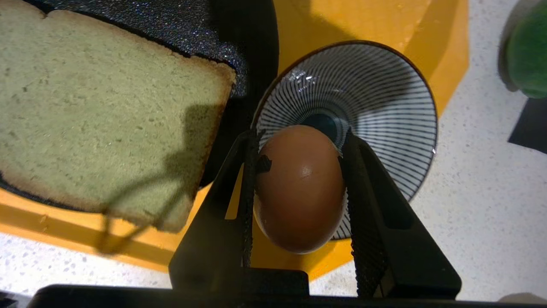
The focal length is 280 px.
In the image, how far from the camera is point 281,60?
195mm

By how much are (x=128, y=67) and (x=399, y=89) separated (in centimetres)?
15.6

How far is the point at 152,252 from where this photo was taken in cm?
20.8

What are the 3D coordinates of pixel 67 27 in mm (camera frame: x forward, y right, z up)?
(141, -108, 65)

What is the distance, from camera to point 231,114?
0.173 meters

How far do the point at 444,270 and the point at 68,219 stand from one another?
22.6cm

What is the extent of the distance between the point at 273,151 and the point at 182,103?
7.7 cm

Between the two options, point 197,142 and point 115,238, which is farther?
point 115,238

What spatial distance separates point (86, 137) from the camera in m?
0.155

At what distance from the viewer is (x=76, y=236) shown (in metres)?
0.190

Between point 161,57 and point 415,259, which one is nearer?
point 415,259

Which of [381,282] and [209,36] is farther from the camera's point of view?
[209,36]

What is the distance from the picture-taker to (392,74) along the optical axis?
0.160 metres

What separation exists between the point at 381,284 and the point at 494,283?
363mm

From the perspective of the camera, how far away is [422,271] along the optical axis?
0.222 ft

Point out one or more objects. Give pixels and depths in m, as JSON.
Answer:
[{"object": "striped bowl", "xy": [385, 111], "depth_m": 0.178}, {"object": "lime", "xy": [530, 59], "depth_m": 0.210}, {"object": "egg", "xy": [298, 188], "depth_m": 0.106}]

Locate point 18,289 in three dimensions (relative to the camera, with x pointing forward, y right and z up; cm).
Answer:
(20.4, -19.1, -10.1)

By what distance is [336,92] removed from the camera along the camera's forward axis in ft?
0.597
